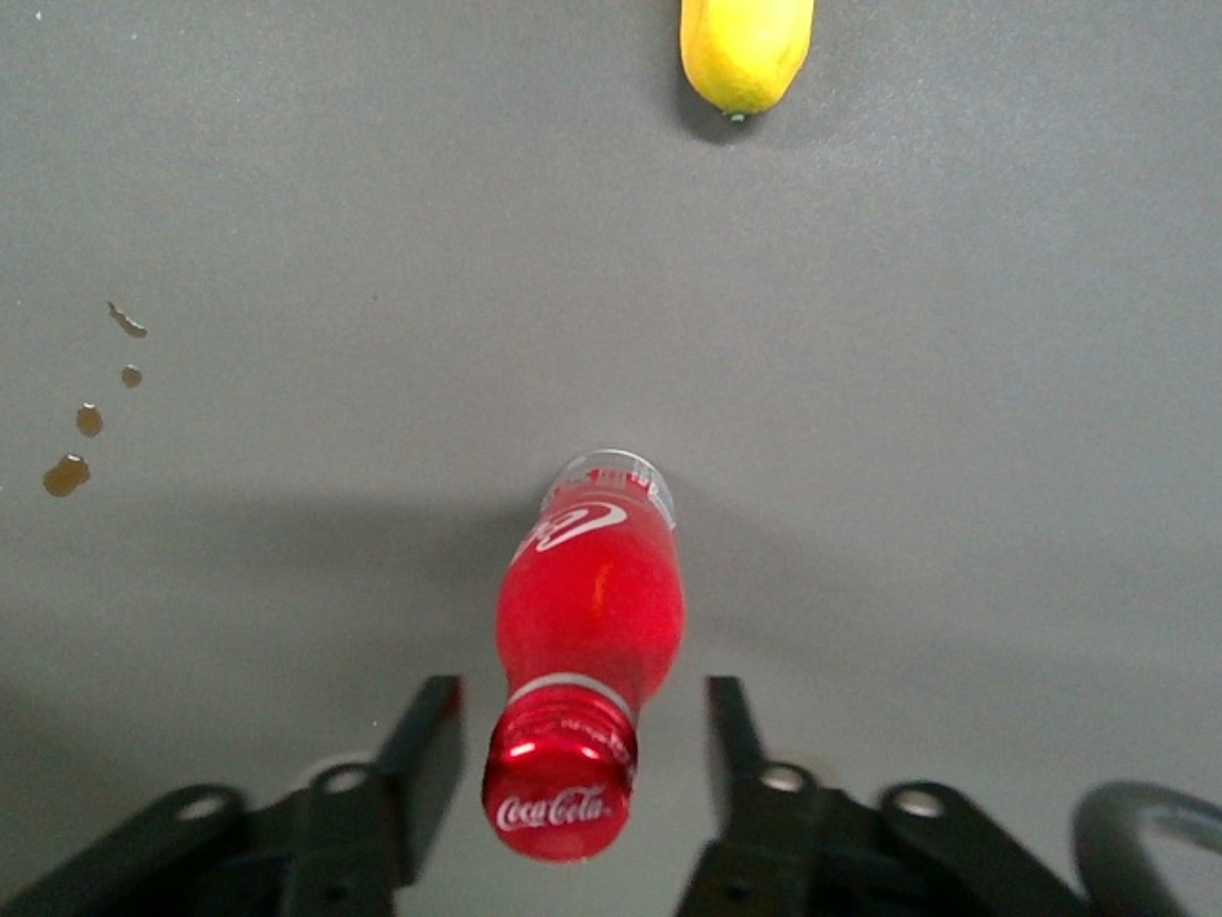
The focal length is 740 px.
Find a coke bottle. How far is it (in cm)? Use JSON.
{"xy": [581, 640], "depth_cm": 15.9}
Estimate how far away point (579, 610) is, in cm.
16.9
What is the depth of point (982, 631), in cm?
31.7
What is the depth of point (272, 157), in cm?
28.1
